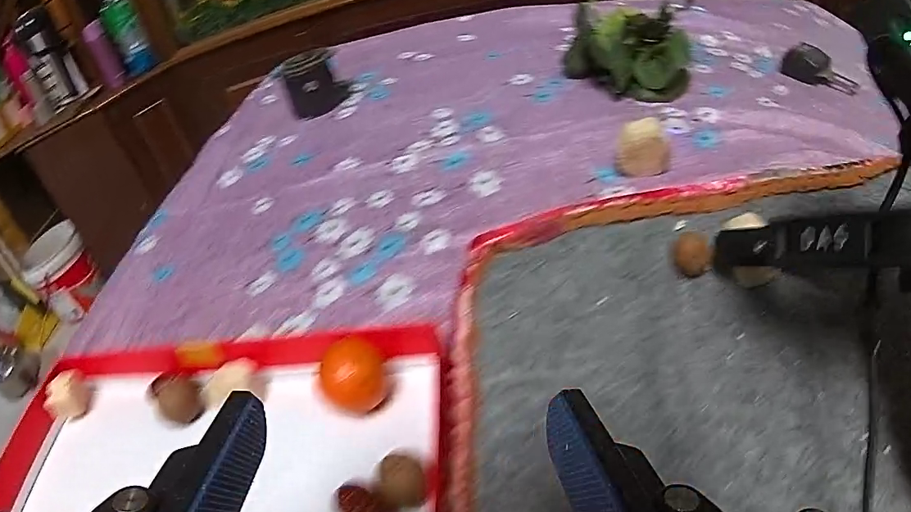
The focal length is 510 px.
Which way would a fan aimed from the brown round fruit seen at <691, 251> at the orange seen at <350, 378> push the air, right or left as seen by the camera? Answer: left
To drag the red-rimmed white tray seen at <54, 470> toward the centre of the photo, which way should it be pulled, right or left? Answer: right
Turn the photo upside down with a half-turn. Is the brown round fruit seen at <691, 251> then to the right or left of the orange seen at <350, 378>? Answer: left
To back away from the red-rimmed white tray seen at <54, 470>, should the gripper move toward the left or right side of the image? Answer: right
